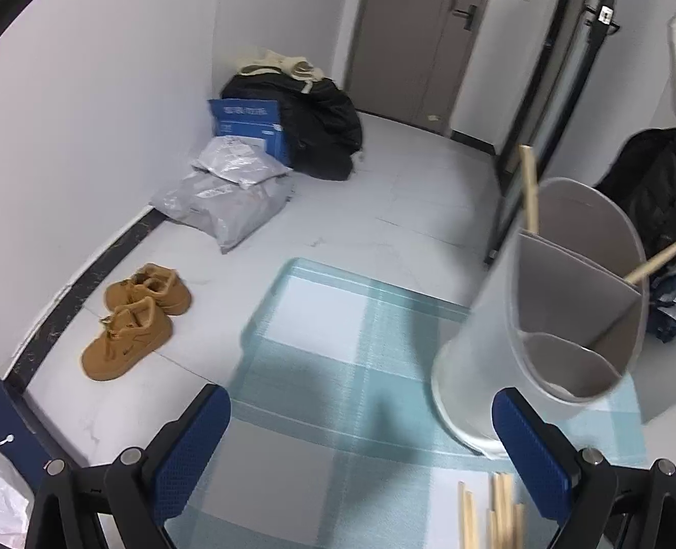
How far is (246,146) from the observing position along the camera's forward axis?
41.04 inches

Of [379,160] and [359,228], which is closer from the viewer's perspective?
[359,228]

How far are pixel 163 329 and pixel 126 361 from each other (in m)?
0.123

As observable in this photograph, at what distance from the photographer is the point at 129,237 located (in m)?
0.847

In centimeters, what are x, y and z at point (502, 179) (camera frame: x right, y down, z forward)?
(100.9, -61.9, 171.5)

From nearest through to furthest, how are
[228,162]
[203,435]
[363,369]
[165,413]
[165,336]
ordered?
[203,435] < [363,369] < [165,413] < [165,336] < [228,162]

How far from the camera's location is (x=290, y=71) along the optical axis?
97.9 cm

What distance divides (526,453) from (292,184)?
3.885 ft

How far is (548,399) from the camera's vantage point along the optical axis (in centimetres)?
13.0

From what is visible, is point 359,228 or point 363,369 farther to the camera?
point 359,228

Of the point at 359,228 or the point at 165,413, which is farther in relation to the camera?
the point at 359,228

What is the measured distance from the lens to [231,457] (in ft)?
0.568

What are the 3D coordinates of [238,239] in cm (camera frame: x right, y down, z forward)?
(-30.2, -11.0, 92.4)

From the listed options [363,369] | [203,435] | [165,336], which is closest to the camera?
[203,435]

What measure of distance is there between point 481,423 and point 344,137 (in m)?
1.185

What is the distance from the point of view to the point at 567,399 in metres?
0.125

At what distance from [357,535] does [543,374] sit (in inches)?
5.95

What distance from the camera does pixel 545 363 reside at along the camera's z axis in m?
0.139

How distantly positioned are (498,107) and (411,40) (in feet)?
2.607

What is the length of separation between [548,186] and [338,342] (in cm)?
19.6

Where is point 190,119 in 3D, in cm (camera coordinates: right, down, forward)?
(-52.7, -55.7, 93.2)

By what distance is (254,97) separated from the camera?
968 millimetres

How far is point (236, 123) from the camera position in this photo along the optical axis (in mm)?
1043
